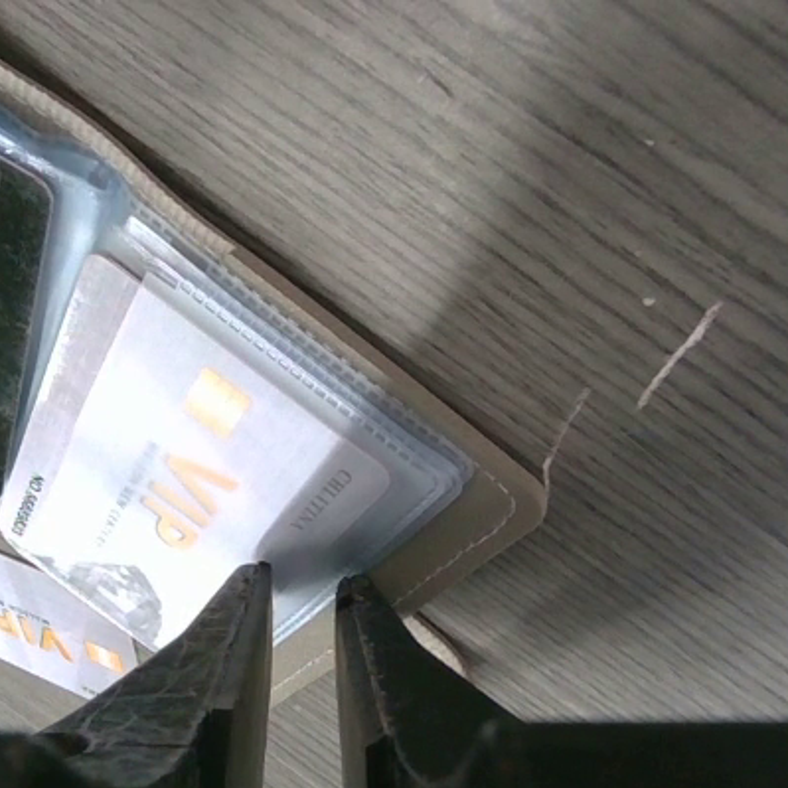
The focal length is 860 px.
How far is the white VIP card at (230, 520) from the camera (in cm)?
14.6
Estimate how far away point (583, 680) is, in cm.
14.5
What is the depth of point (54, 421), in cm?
14.8
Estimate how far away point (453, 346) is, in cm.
11.4
